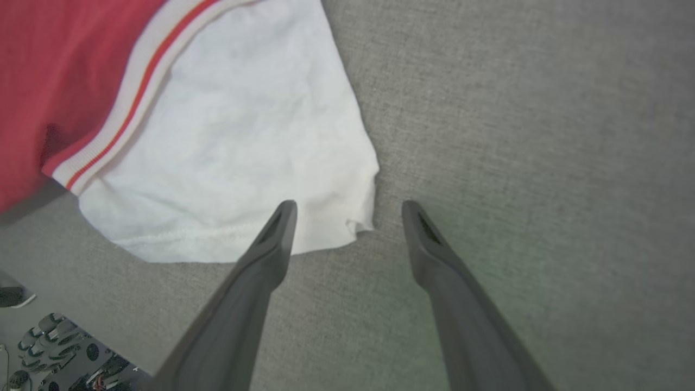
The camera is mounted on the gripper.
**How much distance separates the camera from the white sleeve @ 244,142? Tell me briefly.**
Somewhere near 11.7 cm.

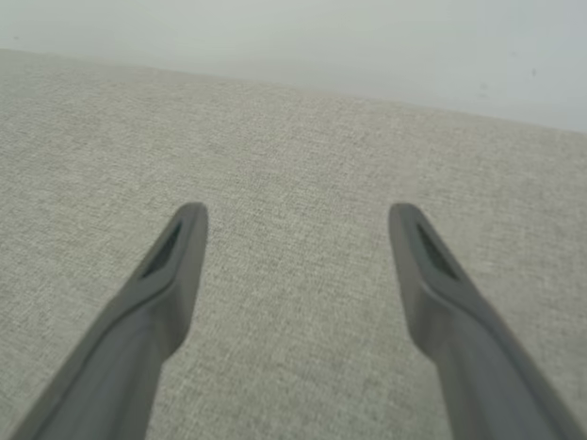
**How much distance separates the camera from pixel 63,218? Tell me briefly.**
Somewhere near 21.1 cm.

